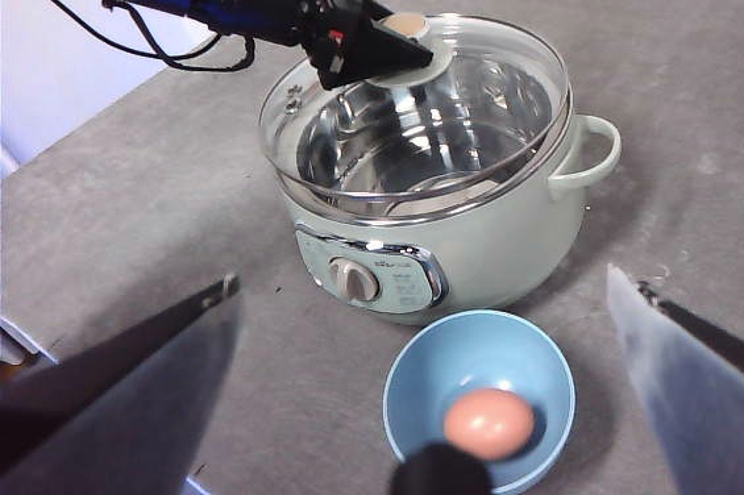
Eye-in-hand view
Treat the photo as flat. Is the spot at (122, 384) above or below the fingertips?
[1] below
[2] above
1
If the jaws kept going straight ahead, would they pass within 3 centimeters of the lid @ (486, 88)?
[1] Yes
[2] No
2
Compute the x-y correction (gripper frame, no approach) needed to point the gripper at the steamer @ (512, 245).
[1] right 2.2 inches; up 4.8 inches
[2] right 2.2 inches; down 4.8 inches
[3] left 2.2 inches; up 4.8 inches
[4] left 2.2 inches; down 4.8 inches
2
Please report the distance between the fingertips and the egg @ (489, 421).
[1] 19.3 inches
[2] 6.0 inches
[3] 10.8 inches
3
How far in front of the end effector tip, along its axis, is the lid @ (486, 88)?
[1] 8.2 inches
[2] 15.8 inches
2
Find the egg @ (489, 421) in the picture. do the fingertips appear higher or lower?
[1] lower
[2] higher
2
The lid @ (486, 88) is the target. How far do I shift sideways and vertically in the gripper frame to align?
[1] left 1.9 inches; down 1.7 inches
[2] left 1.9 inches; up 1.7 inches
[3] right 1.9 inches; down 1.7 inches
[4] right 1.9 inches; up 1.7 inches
3
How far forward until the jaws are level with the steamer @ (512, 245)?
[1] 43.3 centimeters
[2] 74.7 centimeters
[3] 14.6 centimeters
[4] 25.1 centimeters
4
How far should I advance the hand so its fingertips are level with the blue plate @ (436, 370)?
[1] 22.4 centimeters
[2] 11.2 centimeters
1
